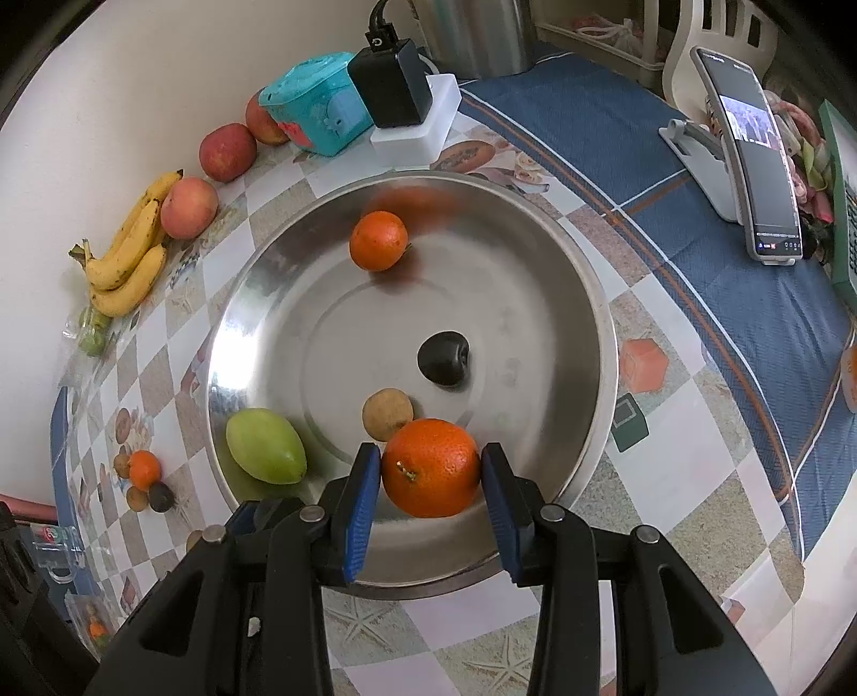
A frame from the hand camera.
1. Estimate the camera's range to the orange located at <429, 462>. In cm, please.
Roughly 11.3 cm from the viewpoint.
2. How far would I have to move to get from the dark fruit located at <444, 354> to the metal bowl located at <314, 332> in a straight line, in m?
~0.095 m
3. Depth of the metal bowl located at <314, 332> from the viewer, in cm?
Its depth is about 20.2 cm.
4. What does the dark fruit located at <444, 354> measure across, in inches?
About 1.0 in.
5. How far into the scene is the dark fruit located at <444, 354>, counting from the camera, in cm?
15.4 cm, roughly.
